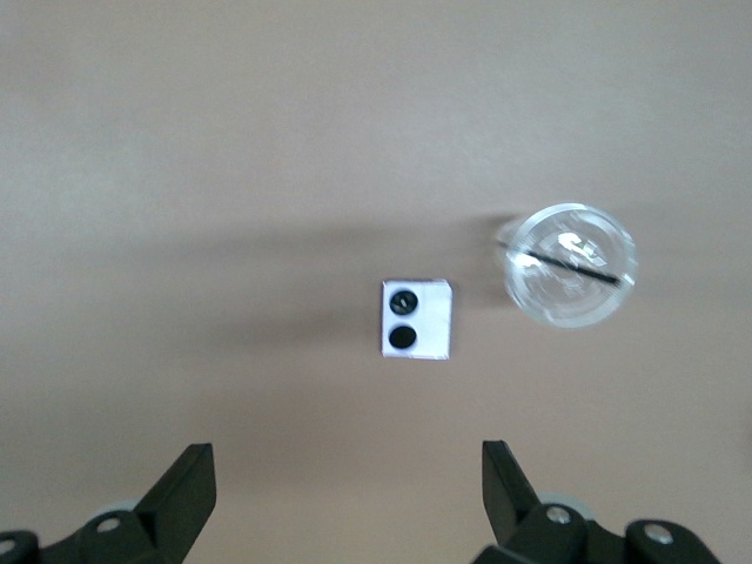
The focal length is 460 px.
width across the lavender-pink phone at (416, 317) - 0.08 metres
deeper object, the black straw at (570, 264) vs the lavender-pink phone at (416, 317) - The lavender-pink phone
